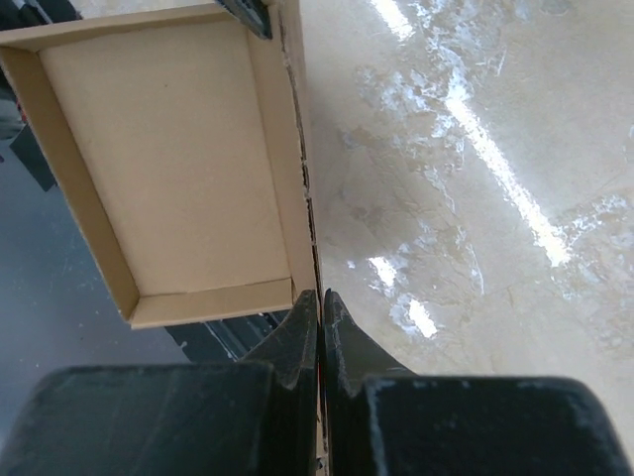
**How much space is there between your fingertips and the cardboard at (163,113) in mm?**
Distance is 171 mm.

